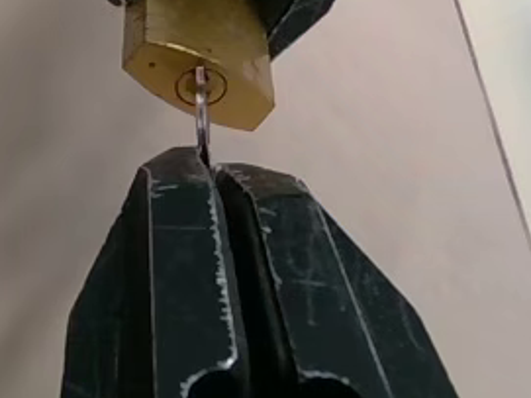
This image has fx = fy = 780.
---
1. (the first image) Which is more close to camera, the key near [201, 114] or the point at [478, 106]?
the key near [201, 114]
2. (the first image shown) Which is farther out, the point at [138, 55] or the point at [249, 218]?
the point at [138, 55]
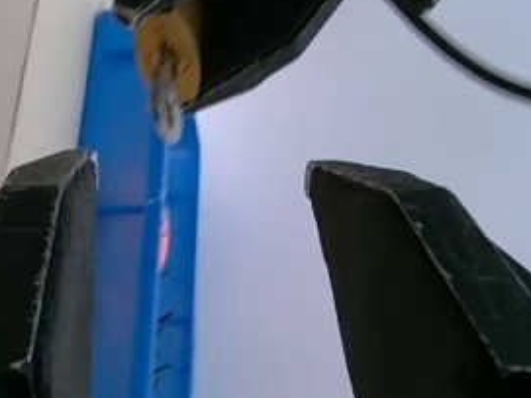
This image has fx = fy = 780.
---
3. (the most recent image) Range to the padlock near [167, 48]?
11.9 centimetres
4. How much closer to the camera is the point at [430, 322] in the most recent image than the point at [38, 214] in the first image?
8.1 centimetres
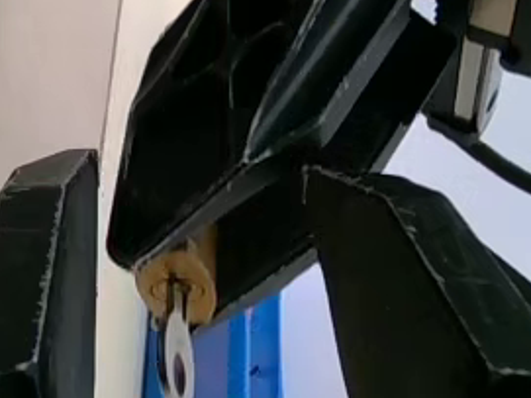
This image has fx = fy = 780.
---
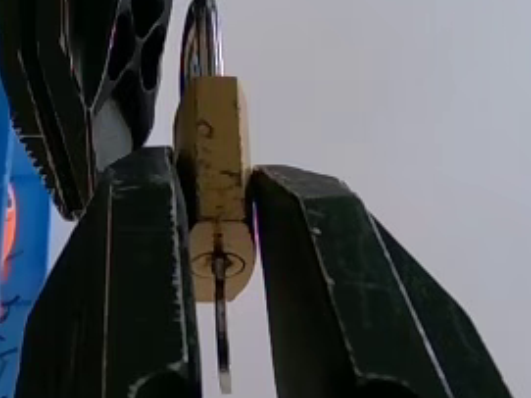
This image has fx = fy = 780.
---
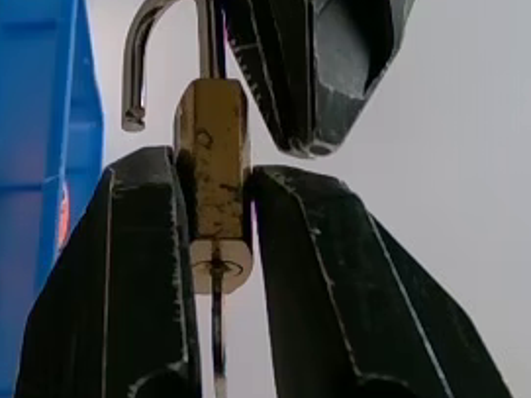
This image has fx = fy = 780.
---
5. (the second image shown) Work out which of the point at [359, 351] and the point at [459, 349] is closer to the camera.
the point at [459, 349]
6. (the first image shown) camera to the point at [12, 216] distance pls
15.1 centimetres
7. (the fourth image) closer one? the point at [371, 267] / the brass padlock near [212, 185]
the point at [371, 267]
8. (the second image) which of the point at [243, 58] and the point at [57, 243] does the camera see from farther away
the point at [243, 58]
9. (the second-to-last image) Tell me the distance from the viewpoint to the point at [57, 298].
6.8 centimetres
